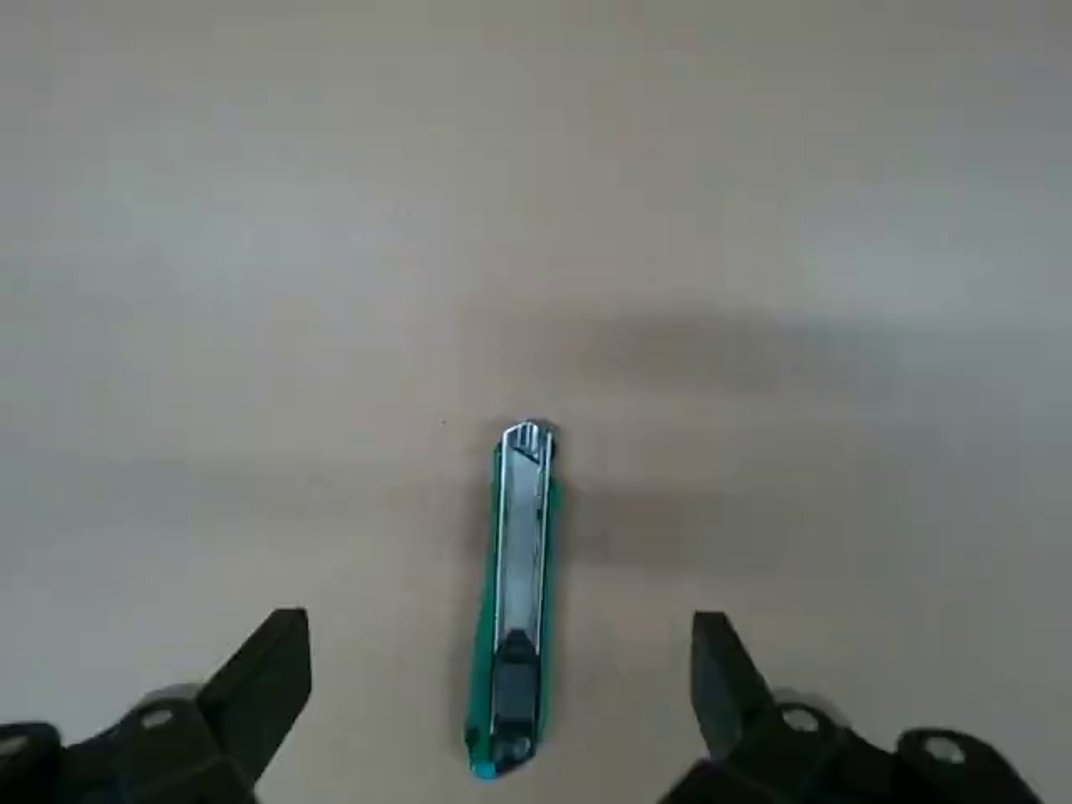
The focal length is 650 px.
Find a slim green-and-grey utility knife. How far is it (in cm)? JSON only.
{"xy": [511, 657], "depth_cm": 28.7}
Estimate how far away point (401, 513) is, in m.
0.30
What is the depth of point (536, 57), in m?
0.27
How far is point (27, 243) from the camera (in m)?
0.28
